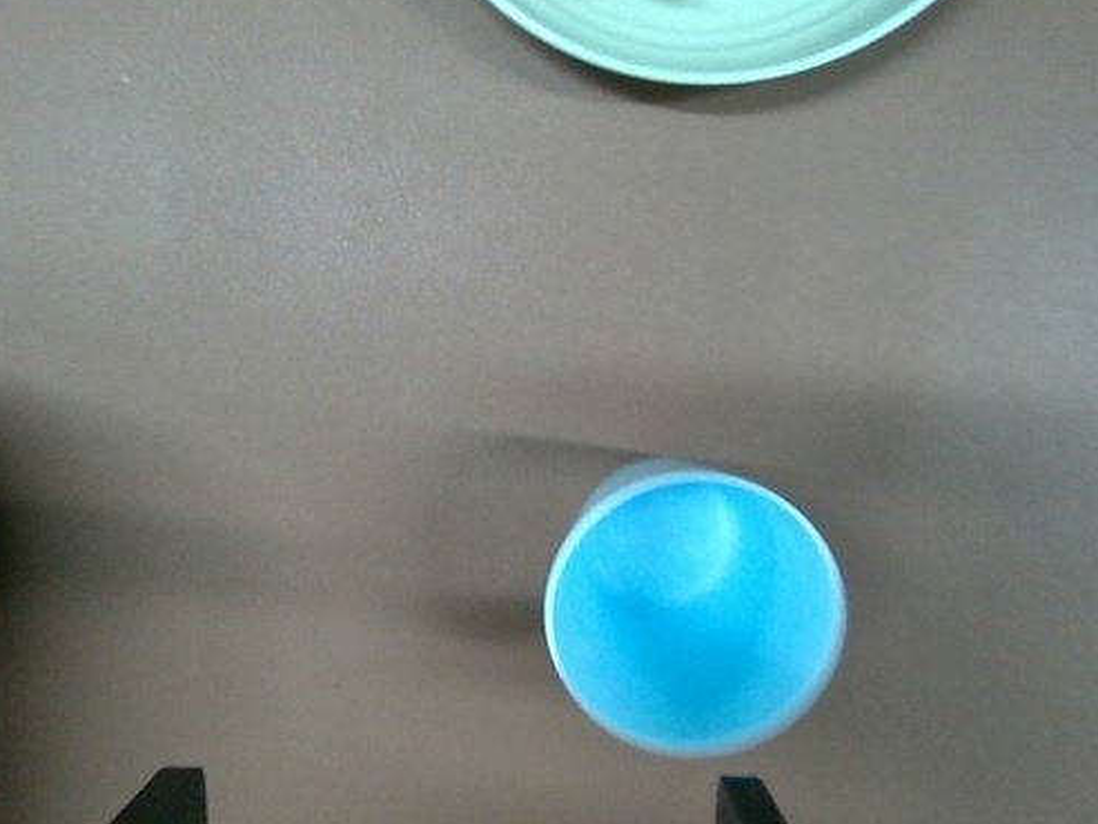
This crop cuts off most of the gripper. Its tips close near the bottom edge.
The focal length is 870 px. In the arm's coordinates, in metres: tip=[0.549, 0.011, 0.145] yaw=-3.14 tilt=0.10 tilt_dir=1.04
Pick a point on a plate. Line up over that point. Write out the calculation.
Plate: pixel (711, 27)
Where the gripper would land: (510, 594)
Error right in the picture ≈ 0.066 m
Error up in the picture ≈ 0.183 m
Picture right, in the arm's axes = (cos(yaw), sin(yaw)) = (cos(-3.14), sin(-3.14)) = (-1.000, -0.002)
Picture up, in the arm's axes = (-sin(yaw), cos(yaw)) = (0.002, -1.000)
Move = error right * picture right + error up * picture up = 0.066 * (-1.000, -0.002) + 0.183 * (0.002, -1.000) = (-0.066, -0.183) m
New position = tip + move = (0.549, 0.011) + (-0.066, -0.183) = (0.483, -0.172) m
Distance to move = sqrt((-0.066)^2 + (-0.183)^2) = 0.195 m
Lined up already (within 0.02 m)? 0.195 >= 0.02, so no
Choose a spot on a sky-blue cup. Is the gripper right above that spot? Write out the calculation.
Sky-blue cup: pixel (695, 595)
Where the gripper would land: (510, 594)
Error right in the picture ≈ 0.066 m
Error up in the picture ≈ 0.001 m
Picture right, in the arm's axes = (cos(yaw), sin(yaw)) = (cos(-3.14), sin(-3.14)) = (-1.000, -0.002)
Picture up, in the arm's axes = (-sin(yaw), cos(yaw)) = (0.002, -1.000)
Move = error right * picture right + error up * picture up = 0.066 * (-1.000, -0.002) + 0.001 * (0.002, -1.000) = (-0.066, -0.001) m
New position = tip + move = (0.549, 0.011) + (-0.066, -0.001) = (0.483, 0.010) m
Distance to move = sqrt((-0.066)^2 + (-0.001)^2) = 0.066 m
Lined up (within 0.02 m)? 0.066 >= 0.02, so no
